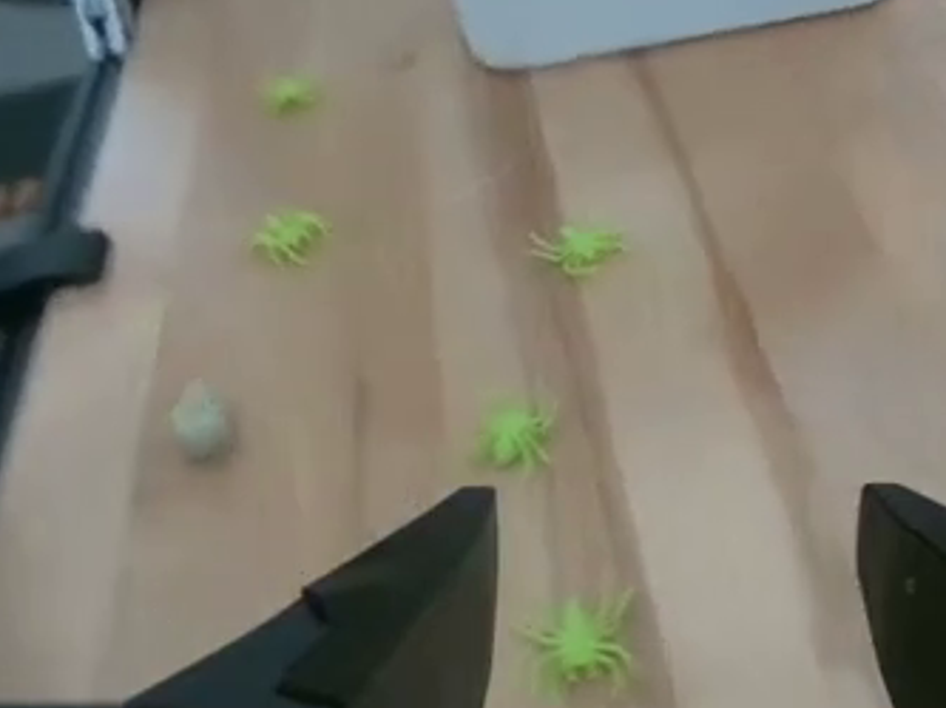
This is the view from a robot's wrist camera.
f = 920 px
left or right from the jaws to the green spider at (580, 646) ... left
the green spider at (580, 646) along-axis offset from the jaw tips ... 8 cm
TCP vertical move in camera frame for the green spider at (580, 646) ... down
